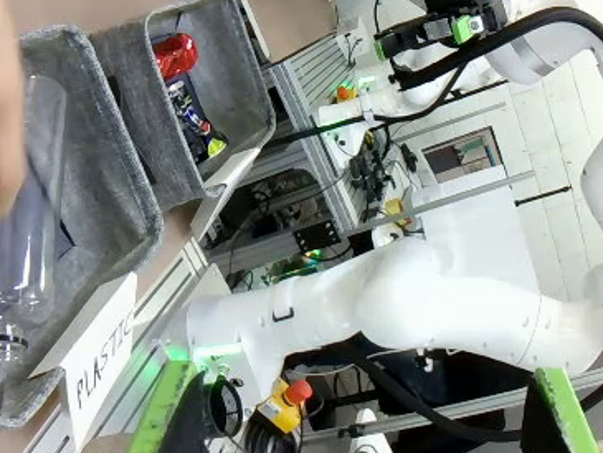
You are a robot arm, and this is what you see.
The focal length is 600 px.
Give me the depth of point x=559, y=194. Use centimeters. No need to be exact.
332 cm
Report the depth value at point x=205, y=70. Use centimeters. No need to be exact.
86 cm
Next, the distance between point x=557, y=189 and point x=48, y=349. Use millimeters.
3266 mm
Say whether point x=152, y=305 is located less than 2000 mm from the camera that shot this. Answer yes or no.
Yes
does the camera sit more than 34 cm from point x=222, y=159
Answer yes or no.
Yes
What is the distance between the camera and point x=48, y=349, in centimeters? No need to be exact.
45 cm
